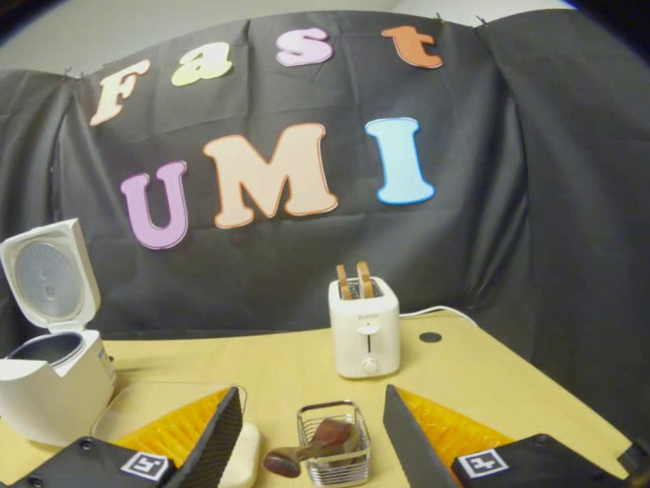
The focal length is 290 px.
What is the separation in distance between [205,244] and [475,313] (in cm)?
87.4

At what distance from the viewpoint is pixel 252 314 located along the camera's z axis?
82.7 cm

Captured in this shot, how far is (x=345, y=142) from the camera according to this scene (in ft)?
2.656

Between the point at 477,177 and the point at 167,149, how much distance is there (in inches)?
38.72

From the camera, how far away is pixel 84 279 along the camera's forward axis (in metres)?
0.413

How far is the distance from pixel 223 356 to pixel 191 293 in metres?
0.295

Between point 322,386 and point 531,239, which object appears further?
point 531,239

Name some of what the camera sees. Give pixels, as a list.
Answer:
- wire chopstick holder (342, 474)

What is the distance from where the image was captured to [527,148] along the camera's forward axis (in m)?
0.743

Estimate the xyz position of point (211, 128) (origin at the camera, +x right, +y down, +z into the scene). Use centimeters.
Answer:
(-35.2, -43.2, 79.5)

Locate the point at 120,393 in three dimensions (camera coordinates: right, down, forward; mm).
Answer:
(-446, 349, 414)

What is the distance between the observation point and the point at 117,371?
515 mm

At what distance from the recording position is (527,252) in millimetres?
770

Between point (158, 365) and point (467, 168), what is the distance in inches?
42.30

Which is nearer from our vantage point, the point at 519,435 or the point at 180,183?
the point at 519,435

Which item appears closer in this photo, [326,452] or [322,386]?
[326,452]

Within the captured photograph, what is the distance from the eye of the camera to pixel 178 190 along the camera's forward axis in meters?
0.800

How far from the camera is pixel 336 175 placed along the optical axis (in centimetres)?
81.1
